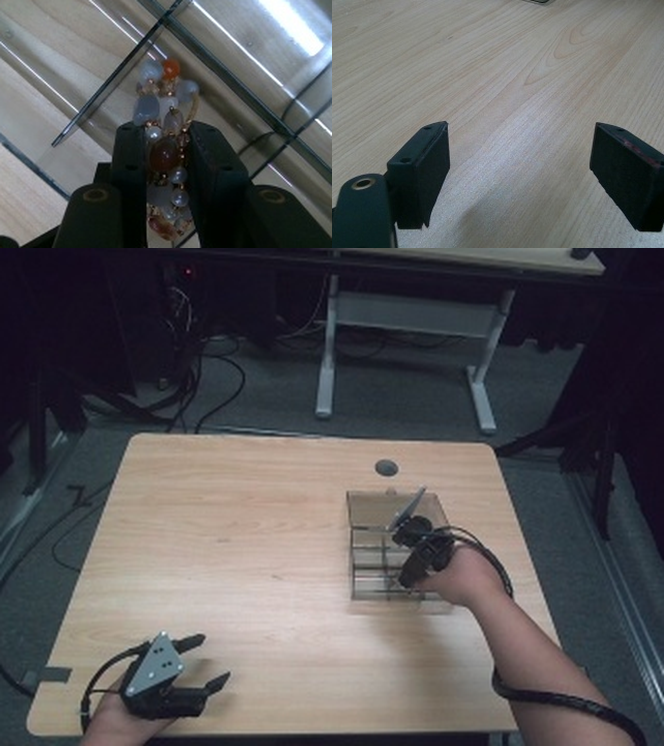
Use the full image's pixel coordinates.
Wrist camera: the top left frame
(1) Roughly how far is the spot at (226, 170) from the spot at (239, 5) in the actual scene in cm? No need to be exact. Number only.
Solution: 8
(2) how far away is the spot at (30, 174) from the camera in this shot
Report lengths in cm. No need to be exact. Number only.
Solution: 14
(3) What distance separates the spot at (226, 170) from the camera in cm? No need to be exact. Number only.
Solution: 8
